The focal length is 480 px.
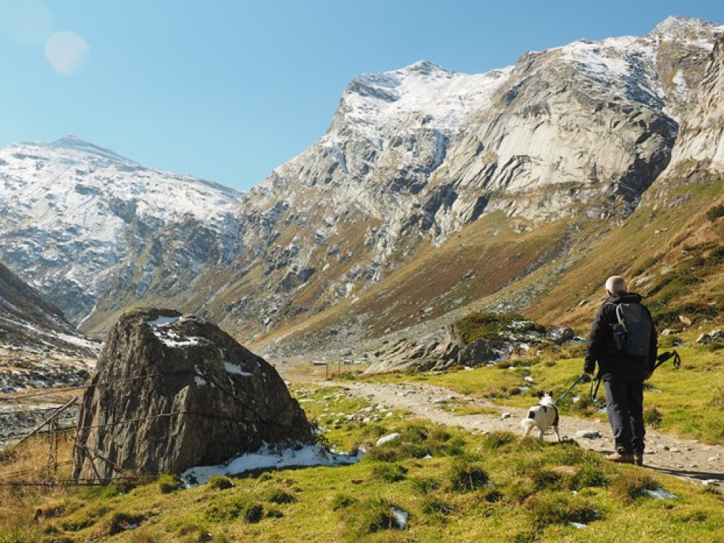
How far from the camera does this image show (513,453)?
453 inches

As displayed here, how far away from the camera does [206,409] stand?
1642cm

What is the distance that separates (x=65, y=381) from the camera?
2068 inches

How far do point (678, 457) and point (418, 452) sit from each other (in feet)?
21.8

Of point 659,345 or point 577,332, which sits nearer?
point 659,345

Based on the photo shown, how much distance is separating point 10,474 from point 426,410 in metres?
17.0

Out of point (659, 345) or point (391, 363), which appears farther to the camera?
point (391, 363)

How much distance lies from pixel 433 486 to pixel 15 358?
68.6m

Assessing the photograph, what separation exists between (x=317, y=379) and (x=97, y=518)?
5209 cm

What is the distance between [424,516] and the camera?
9.55 meters

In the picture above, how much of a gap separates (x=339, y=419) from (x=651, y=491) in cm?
1835

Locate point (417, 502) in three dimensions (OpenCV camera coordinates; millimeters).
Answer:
(1158, 4836, 10133)

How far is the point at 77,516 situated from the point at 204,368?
5.66 metres

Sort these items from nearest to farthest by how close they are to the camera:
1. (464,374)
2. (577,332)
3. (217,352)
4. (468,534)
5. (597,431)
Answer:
(468,534)
(597,431)
(217,352)
(464,374)
(577,332)

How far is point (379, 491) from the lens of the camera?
1132 cm

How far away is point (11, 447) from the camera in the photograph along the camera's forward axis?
63.1 feet

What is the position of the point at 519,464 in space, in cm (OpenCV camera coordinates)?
(336, 411, 1033)

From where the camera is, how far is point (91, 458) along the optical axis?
661 inches

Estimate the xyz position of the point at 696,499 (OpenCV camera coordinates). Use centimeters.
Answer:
(565, 384, 818)

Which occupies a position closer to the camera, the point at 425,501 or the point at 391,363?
the point at 425,501

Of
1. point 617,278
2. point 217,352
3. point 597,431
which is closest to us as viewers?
point 617,278

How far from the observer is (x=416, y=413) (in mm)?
23281

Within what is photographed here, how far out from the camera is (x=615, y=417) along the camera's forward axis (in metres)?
10.9
